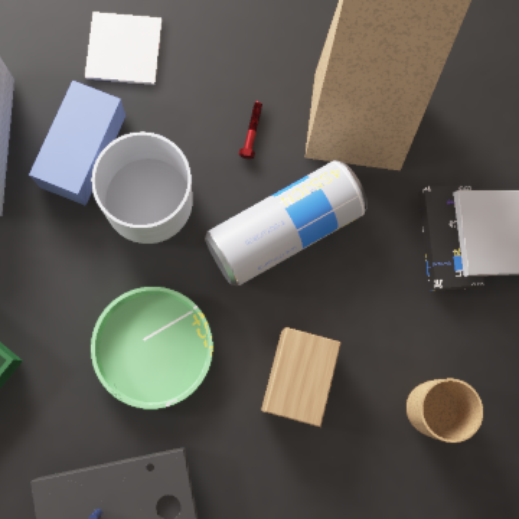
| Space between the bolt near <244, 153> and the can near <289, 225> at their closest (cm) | 4.5cm |
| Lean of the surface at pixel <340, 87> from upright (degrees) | 23 deg |
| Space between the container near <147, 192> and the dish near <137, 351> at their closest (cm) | 4.1cm |
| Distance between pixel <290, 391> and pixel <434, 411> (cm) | 13.5cm |
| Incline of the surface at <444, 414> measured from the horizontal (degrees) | 0 deg |
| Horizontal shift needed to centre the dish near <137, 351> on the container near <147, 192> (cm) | 13.2cm |
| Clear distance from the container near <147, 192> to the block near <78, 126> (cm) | 1.0cm |
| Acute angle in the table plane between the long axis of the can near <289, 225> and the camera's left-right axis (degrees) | 30 deg |
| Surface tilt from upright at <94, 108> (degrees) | 90 deg |
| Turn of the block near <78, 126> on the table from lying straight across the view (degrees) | 69 deg |
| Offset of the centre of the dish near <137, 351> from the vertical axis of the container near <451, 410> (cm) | 24.5cm |
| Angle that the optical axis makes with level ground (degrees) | 79 deg |
